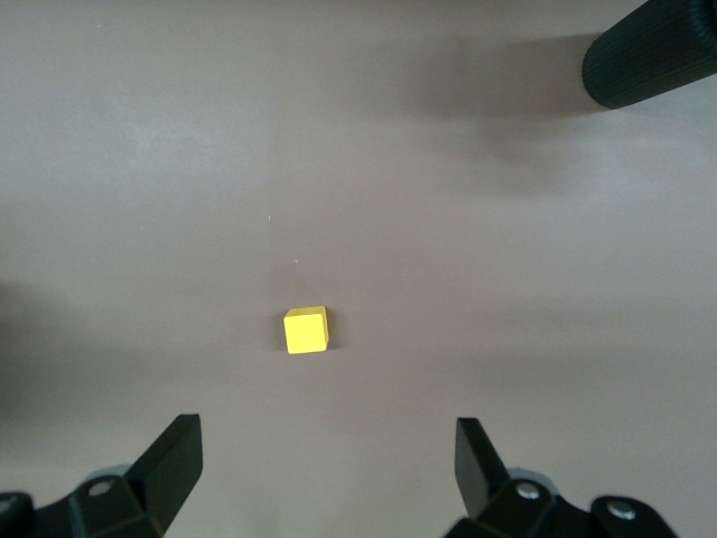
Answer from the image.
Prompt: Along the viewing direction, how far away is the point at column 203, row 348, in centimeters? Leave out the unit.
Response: 60.6

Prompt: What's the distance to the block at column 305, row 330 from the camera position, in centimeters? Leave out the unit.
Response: 54.5

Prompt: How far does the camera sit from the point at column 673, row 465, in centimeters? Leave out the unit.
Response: 62.3

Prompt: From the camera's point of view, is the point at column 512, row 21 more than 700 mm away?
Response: Nope

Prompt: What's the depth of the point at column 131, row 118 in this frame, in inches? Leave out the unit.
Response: 22.0

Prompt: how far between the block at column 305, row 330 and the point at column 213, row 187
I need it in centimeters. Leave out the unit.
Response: 22.4

